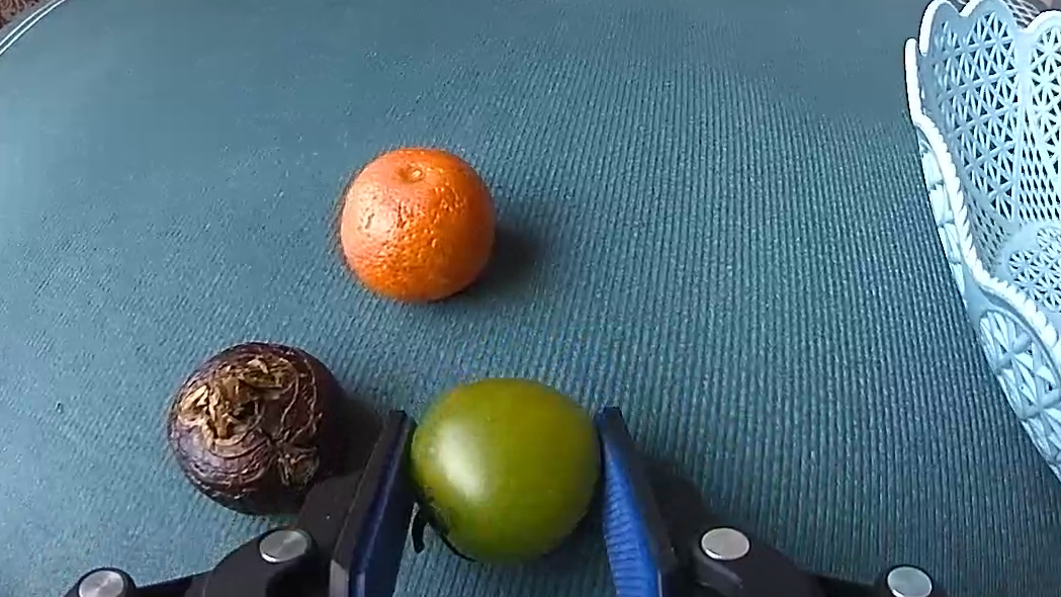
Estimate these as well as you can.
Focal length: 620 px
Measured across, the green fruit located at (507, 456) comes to 3.3 centimetres.
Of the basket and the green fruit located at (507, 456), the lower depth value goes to the green fruit.
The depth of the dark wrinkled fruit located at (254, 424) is 11.8 centimetres.
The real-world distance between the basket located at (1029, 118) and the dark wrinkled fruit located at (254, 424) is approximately 26.1 centimetres.
